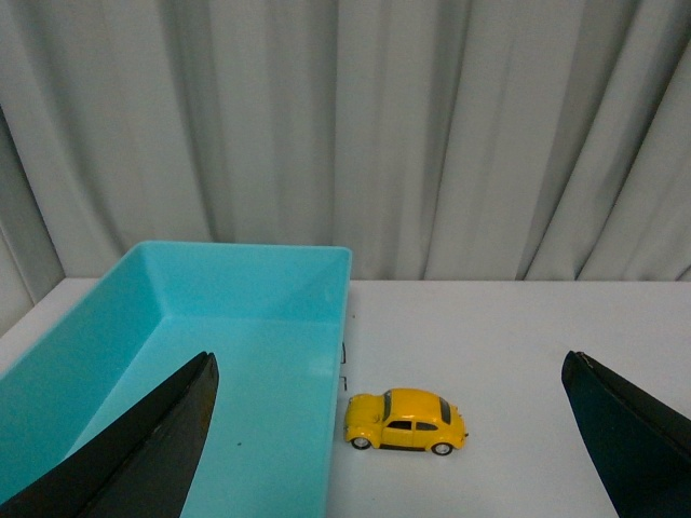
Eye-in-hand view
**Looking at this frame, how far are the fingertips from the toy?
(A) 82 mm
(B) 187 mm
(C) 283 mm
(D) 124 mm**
C

